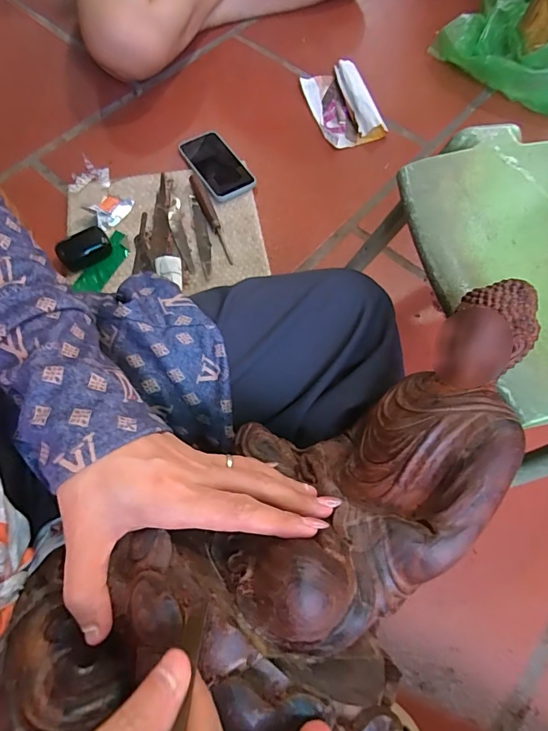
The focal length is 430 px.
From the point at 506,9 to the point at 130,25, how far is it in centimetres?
69.8

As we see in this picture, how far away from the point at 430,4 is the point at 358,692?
1167 millimetres

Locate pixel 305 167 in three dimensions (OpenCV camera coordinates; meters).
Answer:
(0.056, -0.352, 0.728)

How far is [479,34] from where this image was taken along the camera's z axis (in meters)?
0.77

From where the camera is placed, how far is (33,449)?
12.00 inches

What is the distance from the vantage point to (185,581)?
226mm

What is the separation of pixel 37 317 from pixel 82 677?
0.20 m

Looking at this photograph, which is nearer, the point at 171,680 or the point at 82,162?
the point at 171,680

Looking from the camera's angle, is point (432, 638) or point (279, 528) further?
point (432, 638)

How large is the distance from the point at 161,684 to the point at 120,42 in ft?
2.77

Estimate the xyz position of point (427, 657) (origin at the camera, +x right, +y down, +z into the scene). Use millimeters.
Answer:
(163, 307, 479)

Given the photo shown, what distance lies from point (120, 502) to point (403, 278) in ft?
1.77

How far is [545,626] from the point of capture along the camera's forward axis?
48.9 centimetres

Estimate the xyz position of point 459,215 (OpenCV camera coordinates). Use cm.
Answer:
(16.6, -13.7, 37.3)

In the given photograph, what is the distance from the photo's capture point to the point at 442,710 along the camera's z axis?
0.46 m

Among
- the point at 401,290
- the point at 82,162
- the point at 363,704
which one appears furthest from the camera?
the point at 82,162

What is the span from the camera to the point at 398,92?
33.83 inches

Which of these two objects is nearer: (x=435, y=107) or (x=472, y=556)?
(x=472, y=556)

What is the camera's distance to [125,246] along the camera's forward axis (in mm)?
663

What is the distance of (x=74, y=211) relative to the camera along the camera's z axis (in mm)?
676

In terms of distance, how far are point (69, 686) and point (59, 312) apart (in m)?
0.21

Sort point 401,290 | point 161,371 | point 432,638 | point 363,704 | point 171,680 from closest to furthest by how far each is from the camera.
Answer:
point 171,680 → point 363,704 → point 161,371 → point 432,638 → point 401,290

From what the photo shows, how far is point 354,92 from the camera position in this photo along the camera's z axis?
0.78 metres
